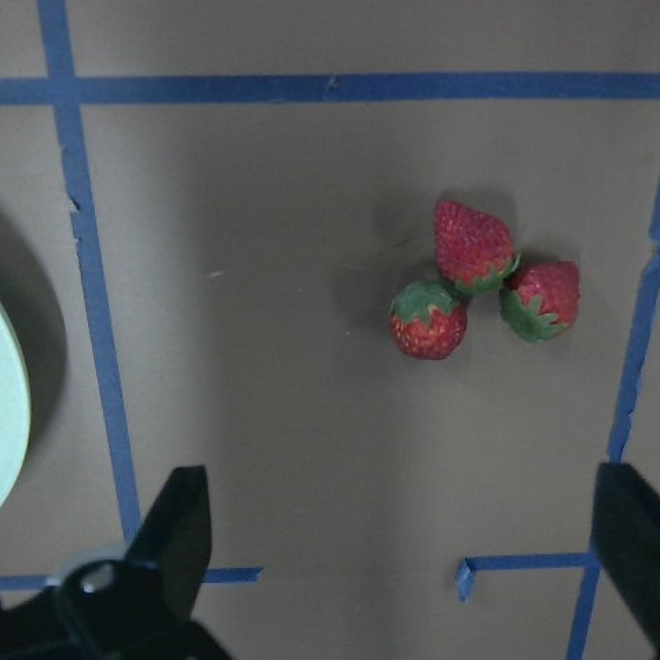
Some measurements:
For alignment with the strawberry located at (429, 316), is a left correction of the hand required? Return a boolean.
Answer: False
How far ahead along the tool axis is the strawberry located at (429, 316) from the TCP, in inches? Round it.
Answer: 4 inches along the approach axis.
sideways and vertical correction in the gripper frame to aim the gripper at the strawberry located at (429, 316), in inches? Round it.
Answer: It's 1 inch right and 1 inch up in the gripper's frame.
